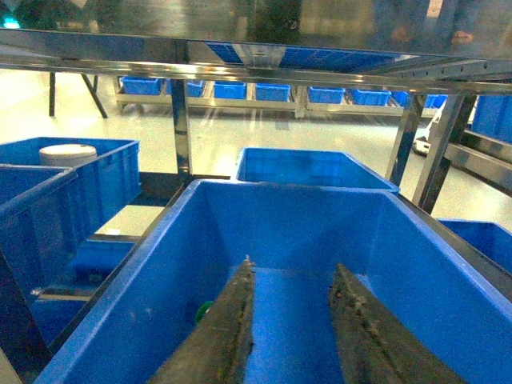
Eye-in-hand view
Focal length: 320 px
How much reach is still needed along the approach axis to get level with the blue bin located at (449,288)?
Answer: 17.9 centimetres
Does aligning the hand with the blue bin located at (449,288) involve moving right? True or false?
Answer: true
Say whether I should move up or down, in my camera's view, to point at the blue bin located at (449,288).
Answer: down
